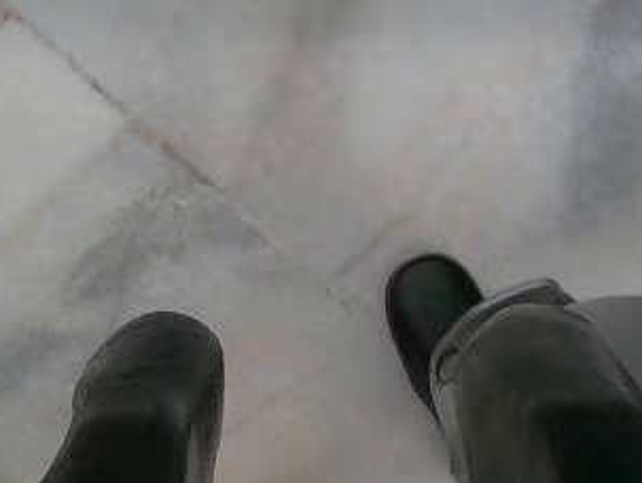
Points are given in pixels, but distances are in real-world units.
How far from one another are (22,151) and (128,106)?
0.083 metres

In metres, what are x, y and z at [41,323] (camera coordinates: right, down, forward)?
(-0.204, 0.060, 0.613)

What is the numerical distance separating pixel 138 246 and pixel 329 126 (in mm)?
159

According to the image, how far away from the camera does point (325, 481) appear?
2.015 ft

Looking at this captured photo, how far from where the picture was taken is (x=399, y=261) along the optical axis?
0.608 meters

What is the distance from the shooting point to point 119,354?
92mm

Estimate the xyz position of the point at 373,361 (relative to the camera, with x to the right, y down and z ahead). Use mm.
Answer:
(38, 87, 611)

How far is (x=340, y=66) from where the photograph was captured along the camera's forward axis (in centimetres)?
60.2

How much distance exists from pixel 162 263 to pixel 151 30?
161 mm

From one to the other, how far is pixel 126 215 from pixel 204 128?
0.272 feet

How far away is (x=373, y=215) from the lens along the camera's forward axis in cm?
60.7

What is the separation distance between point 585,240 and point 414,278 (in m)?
0.124

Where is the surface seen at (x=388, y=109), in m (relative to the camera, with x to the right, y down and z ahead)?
(0.046, -0.089, 0.603)

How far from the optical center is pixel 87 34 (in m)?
0.602

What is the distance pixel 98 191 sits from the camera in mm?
608

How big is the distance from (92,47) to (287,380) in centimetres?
27.1

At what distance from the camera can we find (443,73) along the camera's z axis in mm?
601

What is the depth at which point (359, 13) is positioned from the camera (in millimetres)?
599
